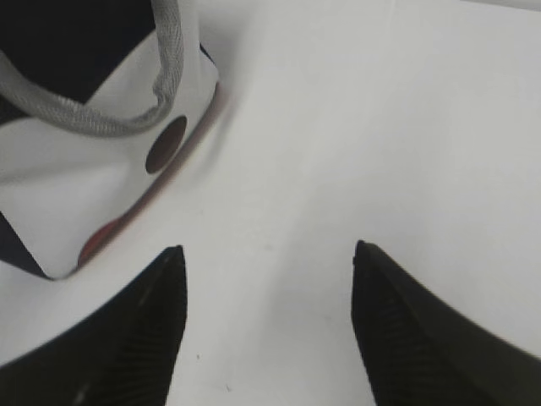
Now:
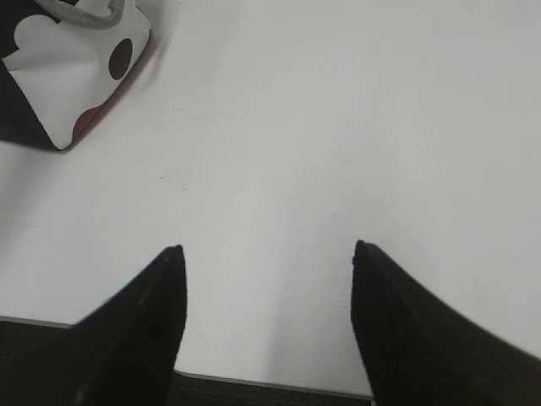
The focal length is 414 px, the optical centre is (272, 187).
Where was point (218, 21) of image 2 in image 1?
[313, 77]
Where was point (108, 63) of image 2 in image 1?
[146, 158]
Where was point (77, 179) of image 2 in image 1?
hidden
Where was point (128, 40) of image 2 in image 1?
[181, 117]
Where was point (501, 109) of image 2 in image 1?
out of view
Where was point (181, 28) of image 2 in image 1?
[260, 80]
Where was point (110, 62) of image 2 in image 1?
[148, 155]
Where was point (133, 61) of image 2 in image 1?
[185, 137]
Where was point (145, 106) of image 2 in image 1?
[192, 213]
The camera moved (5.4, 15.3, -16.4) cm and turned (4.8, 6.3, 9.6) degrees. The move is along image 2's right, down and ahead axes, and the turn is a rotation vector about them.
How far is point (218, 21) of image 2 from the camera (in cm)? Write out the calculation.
In image 1: (313, 77)
Lens distortion: small
With the camera's turn undone = (313, 77) rotated by (-4.8, -6.3, -9.6) degrees = (252, 112)
Disparity in y = 112 - 21 = 91 px
Pixels from centre = 112 - 187 = -75 px
Depth = (focal length × move down - pixels from centre × move ahead) / disparity = (414 × 15.3 - (-75) × (-16.4)) / 91 = (6334.2 - 1230) / 91 = 5104.2 / 91 = 56.1 cm
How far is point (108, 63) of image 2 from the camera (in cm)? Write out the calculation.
In image 1: (146, 158)
Lens distortion: small
With the camera's turn undone = (146, 158) rotated by (-4.8, -6.3, -9.6) degrees = (94, 218)
Disparity in y = 218 - 63 = 155 px
Pixels from centre = 218 - 187 = 31 px
Depth = (focal length × move down - pixels from centre × move ahead) / disparity = (414 × 15.3 - 31 × (-16.4)) / 155 = (6334.2 - (-508.4)) / 155 = 6842.6 / 155 = 44.1 cm
